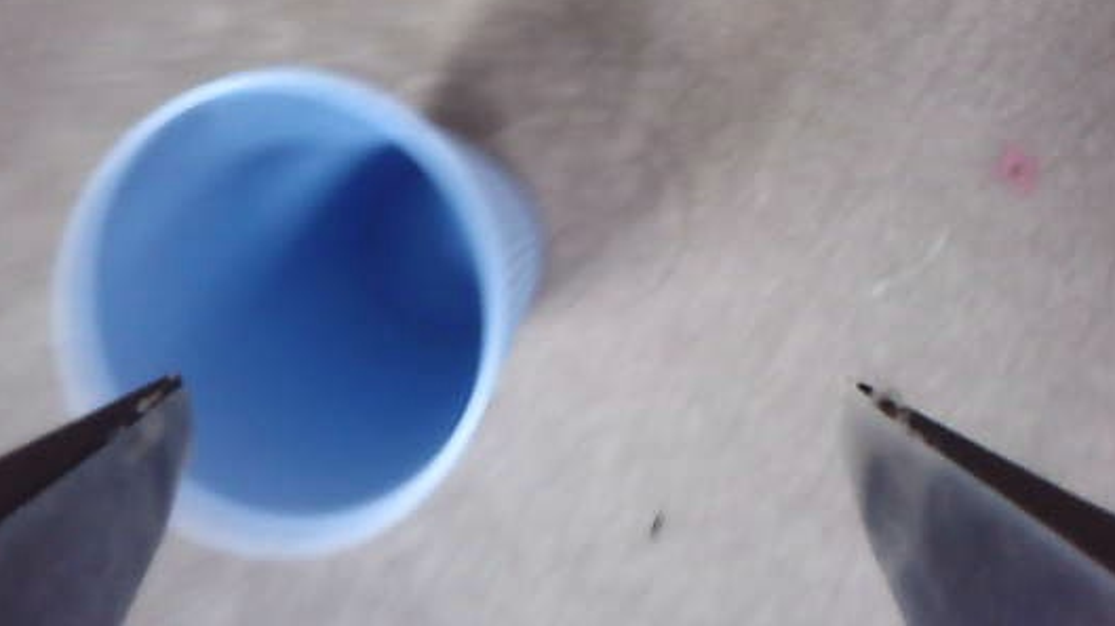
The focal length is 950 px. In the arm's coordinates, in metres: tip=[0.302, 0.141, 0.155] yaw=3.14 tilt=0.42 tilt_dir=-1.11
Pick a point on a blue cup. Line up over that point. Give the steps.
Blue cup: at (287, 245)
Where the gripper would land: (636, 327)
Error right in the image ≈ -0.086 m
Error up in the image ≈ 0.022 m
Image right, in the arm's axes = (cos(yaw), sin(yaw)) = (cos(3.14), sin(3.14)) = (-1.000, 0.002)
Image up, in the arm's axes = (-sin(yaw), cos(yaw)) = (-0.002, -1.000)
Move = error right × image right + error up × image up = -0.086 × (-1.000, 0.002) + 0.022 × (-0.002, -1.000) = (0.086, -0.022) m
New position = tip + move = (0.302, 0.141) + (0.086, -0.022) = (0.388, 0.119) m
Length of the move = √(0.086² + (-0.022)²) = 0.089 m
Lined up to begin with (within 0.02 m)? 0.089 ≥ 0.02, so no
